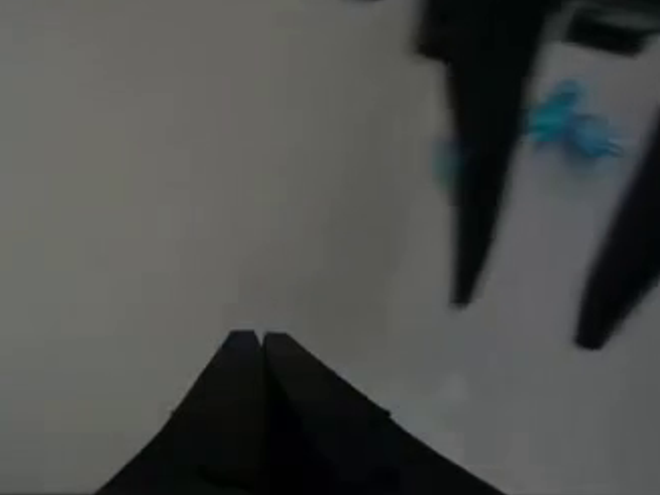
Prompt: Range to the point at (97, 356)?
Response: Approximately 32.8 cm

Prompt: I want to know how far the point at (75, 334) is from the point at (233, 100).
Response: Approximately 16.4 cm

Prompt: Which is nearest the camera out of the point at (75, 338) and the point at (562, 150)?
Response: The point at (75, 338)

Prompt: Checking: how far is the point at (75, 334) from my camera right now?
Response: Approximately 32.9 cm

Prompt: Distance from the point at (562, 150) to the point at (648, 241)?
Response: Approximately 24.9 cm

